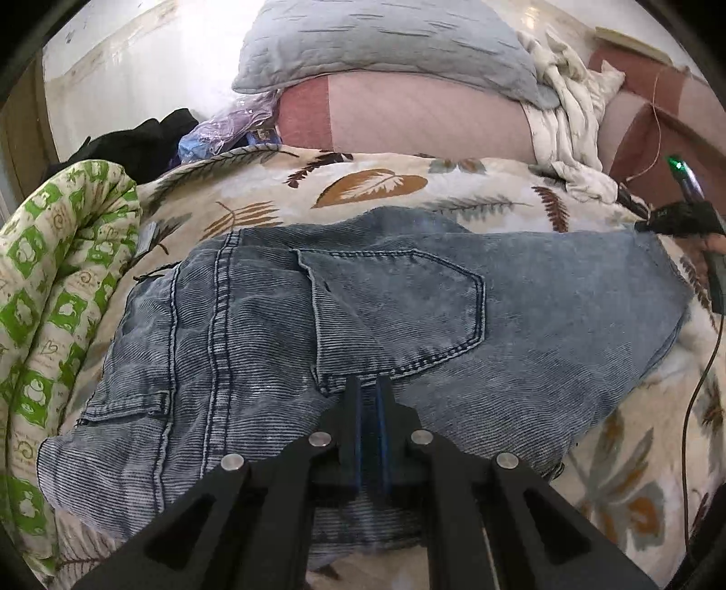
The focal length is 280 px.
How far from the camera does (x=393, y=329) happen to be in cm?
15.4

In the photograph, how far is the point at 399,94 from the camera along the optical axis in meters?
0.39

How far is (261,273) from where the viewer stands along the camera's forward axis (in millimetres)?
157

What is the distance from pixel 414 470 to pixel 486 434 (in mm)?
46

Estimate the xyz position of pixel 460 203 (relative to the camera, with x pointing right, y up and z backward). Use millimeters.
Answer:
(129, 143, -328)

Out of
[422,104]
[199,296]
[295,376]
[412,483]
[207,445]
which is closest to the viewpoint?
[412,483]

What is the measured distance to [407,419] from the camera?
9.1 centimetres

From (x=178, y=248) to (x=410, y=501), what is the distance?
330mm

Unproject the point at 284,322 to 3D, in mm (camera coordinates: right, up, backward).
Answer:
(-40, -5, -141)

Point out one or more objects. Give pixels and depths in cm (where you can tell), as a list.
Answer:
- cable (699, 386)
- pink cushion (409, 118): 41.2 cm
- grey pillow (386, 46)
- rolled green-patterned quilt (59, 295)
- leaf-print blanket (372, 182): 37.0 cm

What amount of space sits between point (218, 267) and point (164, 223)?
0.25 meters

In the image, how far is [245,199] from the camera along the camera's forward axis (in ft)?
1.11

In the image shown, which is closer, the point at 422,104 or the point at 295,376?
the point at 295,376

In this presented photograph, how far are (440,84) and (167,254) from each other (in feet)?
1.78

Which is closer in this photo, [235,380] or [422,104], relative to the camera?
[235,380]

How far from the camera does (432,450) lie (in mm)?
72

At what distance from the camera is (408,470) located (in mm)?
69

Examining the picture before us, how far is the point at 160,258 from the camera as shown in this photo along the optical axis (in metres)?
0.26
